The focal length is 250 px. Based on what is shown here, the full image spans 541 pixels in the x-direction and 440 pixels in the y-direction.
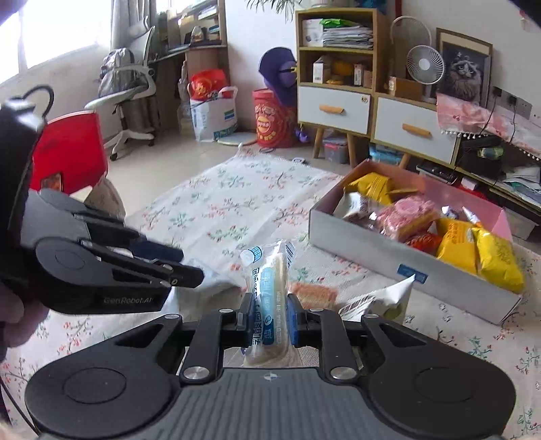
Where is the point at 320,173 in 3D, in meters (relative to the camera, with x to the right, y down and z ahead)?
(0.087, -0.120, 0.439)

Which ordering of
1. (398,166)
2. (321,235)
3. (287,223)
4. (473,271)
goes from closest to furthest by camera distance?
(473,271) < (321,235) < (287,223) < (398,166)

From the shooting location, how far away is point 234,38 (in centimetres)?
135.9

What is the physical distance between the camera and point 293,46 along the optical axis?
3.807 ft

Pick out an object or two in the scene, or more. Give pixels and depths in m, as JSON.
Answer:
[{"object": "white crumpled packet", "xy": [379, 298], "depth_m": 0.169}, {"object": "orange-brown snack", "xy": [313, 293], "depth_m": 0.215}]

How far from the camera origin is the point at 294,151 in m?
1.361

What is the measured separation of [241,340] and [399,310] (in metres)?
0.133

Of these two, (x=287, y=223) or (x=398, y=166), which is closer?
(x=287, y=223)

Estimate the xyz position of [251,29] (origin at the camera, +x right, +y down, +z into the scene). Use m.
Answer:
(-0.134, -1.397, 1.239)

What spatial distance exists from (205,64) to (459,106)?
1.661 metres

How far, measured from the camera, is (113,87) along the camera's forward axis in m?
1.373

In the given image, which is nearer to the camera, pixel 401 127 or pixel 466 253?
pixel 466 253

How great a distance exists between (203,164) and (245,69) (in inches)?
31.44

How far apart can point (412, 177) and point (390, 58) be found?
2.998 feet

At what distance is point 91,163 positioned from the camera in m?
0.419

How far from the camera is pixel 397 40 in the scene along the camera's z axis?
734 millimetres

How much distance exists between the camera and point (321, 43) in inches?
34.44

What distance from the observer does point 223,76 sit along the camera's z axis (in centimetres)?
141.4
